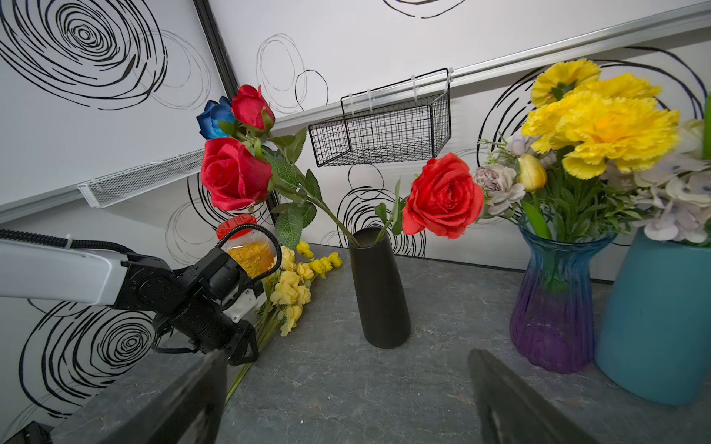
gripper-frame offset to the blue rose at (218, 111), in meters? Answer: 0.181 m to the left, 0.061 m up, 0.304 m forward
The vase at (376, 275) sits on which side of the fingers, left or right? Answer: right
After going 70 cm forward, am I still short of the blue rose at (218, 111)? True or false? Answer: false
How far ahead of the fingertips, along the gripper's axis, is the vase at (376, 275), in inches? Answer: approx. 11.0 in
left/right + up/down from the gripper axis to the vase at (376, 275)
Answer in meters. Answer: 0.046 m to the right, 0.178 m down
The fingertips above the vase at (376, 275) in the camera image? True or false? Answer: false
